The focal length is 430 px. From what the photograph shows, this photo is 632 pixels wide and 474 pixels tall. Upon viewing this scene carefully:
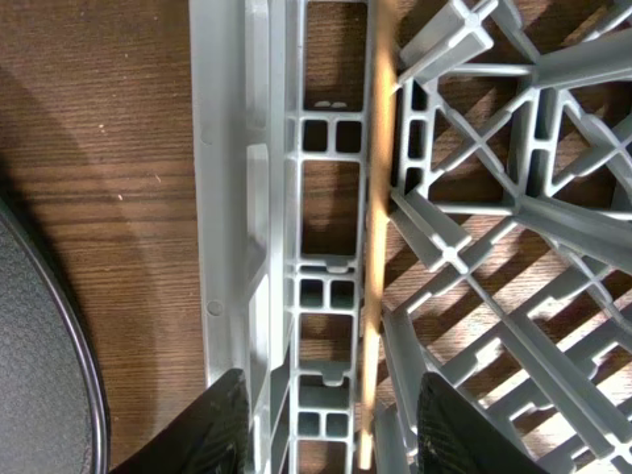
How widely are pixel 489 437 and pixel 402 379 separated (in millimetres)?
85

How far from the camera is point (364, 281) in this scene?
0.19 metres

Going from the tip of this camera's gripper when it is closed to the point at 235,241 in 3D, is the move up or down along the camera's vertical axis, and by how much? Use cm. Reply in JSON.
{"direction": "up", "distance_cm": 3.3}

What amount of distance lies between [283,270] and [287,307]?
2.8 centimetres

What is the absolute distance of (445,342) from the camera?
8.32 inches

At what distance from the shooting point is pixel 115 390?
0.752ft

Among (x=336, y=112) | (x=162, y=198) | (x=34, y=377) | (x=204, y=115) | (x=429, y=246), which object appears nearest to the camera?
(x=204, y=115)

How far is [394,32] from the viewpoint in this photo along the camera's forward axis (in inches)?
6.15

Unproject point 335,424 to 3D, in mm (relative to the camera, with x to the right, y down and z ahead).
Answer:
(9, 92, 209)

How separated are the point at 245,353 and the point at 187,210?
112 millimetres

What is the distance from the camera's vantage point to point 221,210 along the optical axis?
3.83 inches

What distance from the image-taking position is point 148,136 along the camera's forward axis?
0.20 m

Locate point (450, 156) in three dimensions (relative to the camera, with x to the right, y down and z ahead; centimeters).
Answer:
(5.4, -3.2, 17.0)

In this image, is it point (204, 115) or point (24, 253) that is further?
point (24, 253)

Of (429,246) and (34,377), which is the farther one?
(34,377)

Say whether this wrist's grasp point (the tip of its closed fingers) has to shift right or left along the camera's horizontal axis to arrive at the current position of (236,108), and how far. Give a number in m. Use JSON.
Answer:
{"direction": "left", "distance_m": 0.020}

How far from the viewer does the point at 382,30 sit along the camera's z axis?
0.508 feet

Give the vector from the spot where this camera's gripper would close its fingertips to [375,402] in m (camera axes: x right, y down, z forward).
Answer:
(0.028, 0.046, 0.114)

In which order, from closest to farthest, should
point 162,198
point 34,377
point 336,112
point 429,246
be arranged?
1. point 429,246
2. point 336,112
3. point 162,198
4. point 34,377

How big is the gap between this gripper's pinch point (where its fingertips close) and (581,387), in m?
0.09

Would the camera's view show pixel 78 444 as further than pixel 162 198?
Yes

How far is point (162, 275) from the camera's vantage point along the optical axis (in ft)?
0.70

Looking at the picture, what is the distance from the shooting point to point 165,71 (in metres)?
0.19

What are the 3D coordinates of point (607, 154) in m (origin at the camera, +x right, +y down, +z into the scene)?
(0.117, -0.033, 0.167)

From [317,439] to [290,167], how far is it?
133mm

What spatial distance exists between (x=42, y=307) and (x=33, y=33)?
0.13 meters

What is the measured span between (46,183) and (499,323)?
22.1cm
